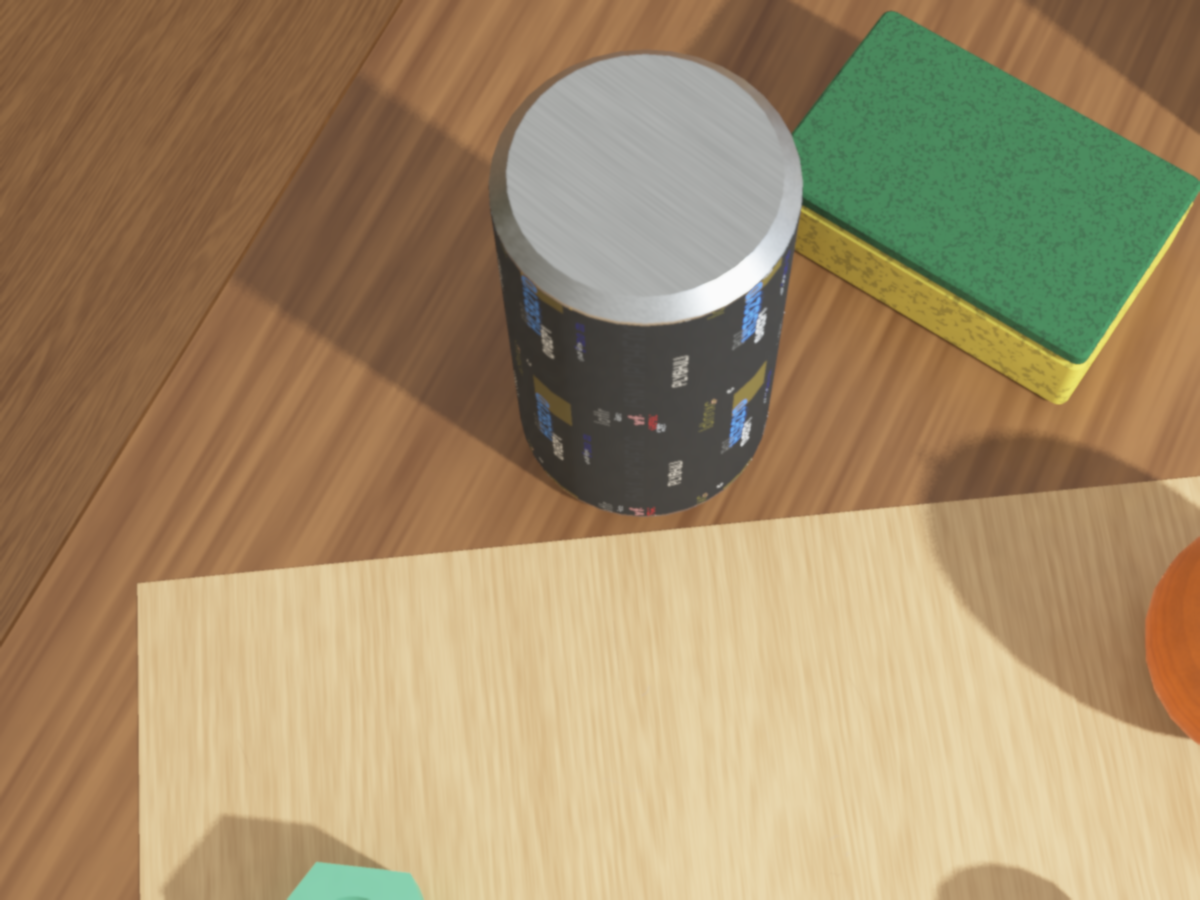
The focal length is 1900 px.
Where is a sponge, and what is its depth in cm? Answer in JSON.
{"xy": [981, 204], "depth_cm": 49.5}
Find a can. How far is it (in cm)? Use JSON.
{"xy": [644, 274], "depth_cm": 38.7}
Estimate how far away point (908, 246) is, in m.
0.491
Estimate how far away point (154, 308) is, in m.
1.515
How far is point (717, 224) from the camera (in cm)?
39.1
